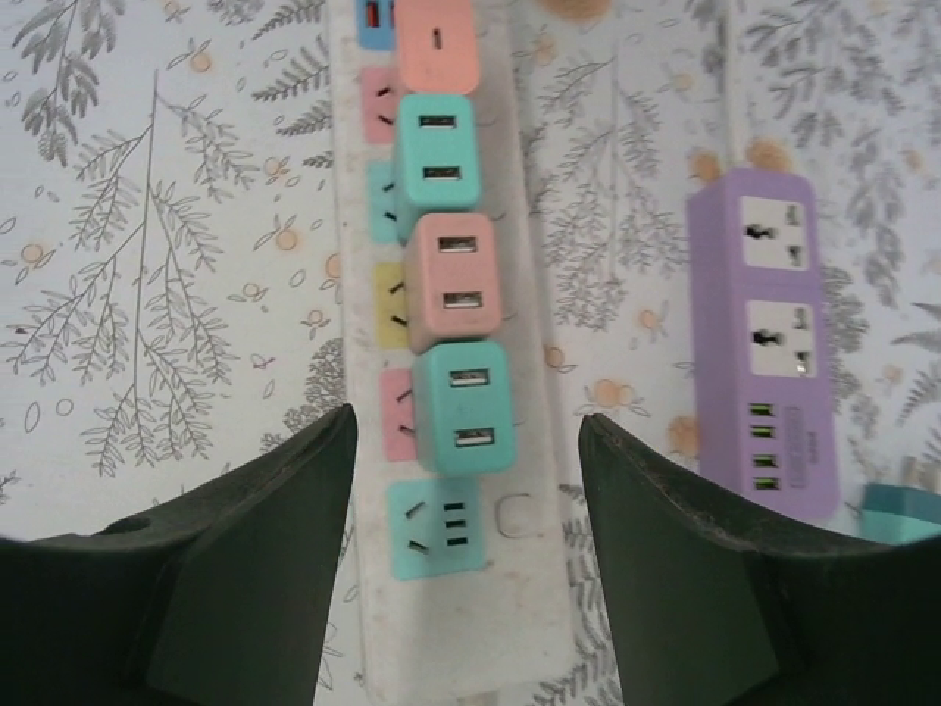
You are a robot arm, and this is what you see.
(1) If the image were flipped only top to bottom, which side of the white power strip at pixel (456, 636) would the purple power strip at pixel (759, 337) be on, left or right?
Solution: right
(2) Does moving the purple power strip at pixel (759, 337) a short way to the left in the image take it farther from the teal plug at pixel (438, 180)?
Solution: no
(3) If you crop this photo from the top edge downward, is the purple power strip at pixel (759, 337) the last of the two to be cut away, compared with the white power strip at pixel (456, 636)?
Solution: no
